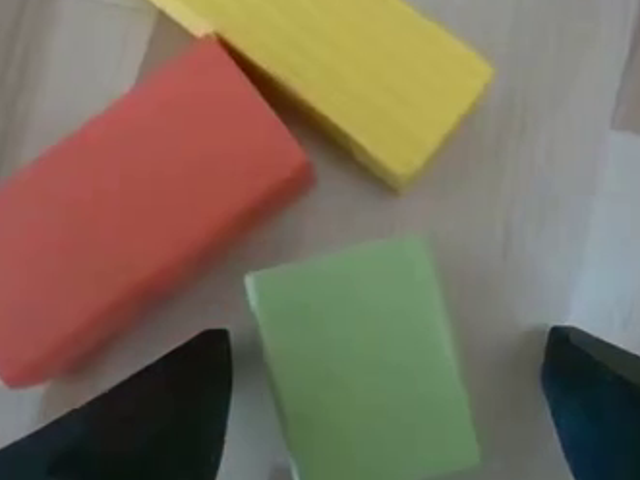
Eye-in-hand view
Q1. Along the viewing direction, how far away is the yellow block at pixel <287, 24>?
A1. roughly 0.105 m

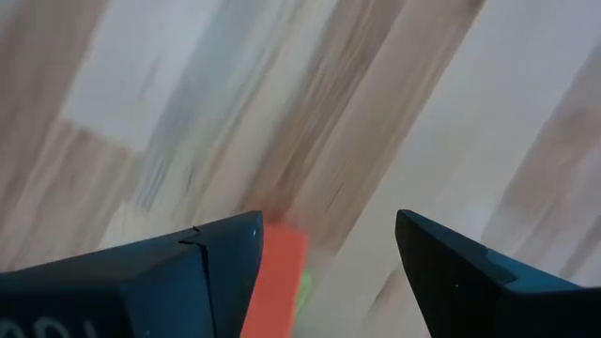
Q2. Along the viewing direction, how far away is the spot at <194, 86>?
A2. roughly 0.164 m

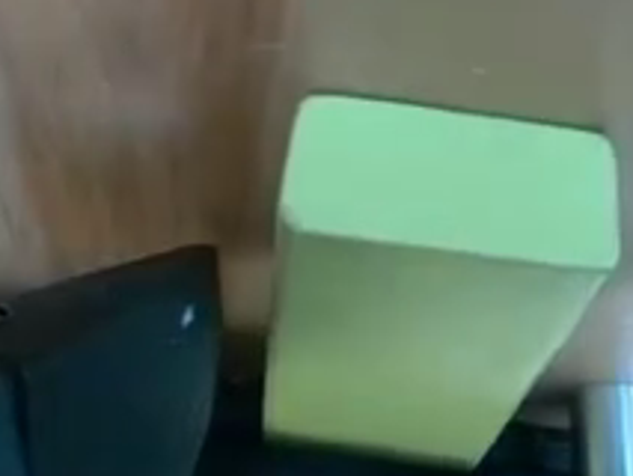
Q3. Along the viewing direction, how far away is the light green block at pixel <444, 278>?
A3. roughly 0.091 m

